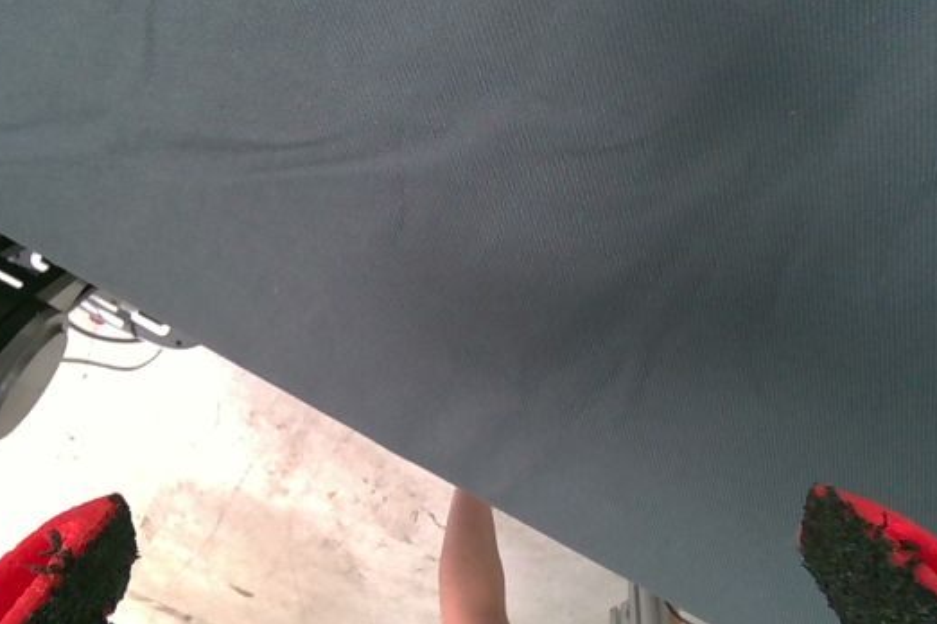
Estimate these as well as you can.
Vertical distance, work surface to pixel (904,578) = 116 mm
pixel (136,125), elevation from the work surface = 0 mm
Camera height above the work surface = 169 mm
